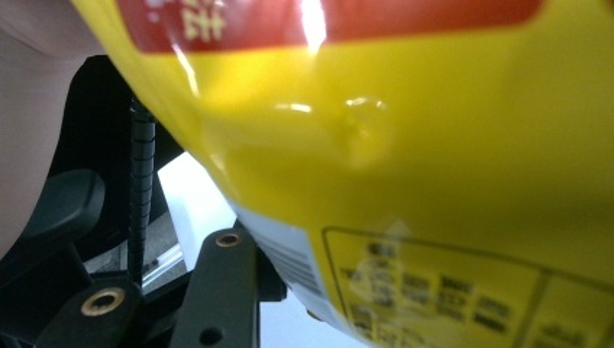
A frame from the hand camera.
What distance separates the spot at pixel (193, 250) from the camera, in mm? Maybe 286 millimeters.
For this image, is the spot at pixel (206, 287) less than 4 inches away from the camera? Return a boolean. True
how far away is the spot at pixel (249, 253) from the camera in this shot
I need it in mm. Looks like 89 millimeters.
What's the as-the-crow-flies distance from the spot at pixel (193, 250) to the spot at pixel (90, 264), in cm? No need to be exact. Straight line: 138 centimeters.
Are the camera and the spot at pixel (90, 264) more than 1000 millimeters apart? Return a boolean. True
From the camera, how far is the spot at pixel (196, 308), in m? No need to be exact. I'd estimate 0.07 meters.
